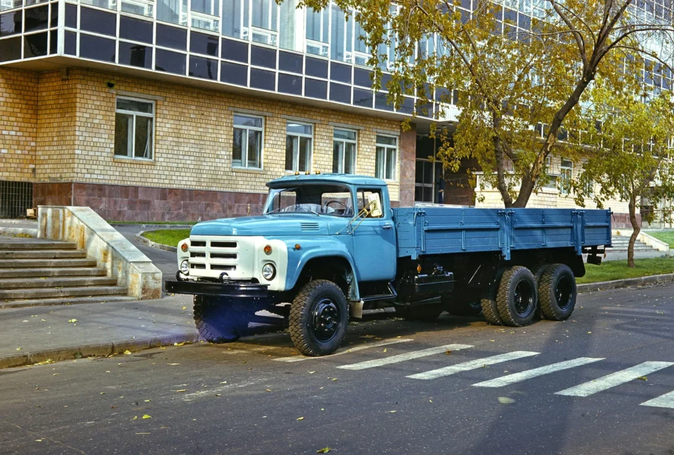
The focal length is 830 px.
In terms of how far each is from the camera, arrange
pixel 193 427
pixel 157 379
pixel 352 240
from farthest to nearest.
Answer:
1. pixel 352 240
2. pixel 157 379
3. pixel 193 427

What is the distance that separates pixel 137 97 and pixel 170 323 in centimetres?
1619

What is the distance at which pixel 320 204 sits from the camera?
1116 centimetres

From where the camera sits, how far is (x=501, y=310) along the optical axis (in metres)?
12.8

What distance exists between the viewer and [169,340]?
11.1m

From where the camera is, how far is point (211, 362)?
9656mm

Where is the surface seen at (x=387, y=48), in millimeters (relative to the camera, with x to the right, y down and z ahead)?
(1963, -6968, 32375)

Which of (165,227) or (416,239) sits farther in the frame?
(165,227)

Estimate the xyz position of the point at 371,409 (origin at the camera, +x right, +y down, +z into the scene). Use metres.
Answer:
(0.30, 1.59, 7.21)

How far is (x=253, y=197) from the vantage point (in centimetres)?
3027

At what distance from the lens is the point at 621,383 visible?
8484 millimetres

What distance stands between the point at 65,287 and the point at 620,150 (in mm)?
15457

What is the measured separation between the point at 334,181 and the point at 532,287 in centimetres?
419

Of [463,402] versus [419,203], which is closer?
[463,402]

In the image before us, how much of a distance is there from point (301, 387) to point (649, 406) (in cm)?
323

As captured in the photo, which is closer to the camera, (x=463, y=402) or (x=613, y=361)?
(x=463, y=402)

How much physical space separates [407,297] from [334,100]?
20.2 meters

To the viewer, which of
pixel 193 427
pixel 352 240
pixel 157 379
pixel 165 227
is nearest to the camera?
pixel 193 427

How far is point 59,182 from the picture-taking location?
25.7 meters

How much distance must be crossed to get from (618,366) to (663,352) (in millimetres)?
1432

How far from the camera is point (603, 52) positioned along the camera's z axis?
1708cm

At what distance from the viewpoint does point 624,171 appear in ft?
74.1

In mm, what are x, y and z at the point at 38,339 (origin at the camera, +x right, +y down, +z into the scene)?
(-3758, 1413, 10453)
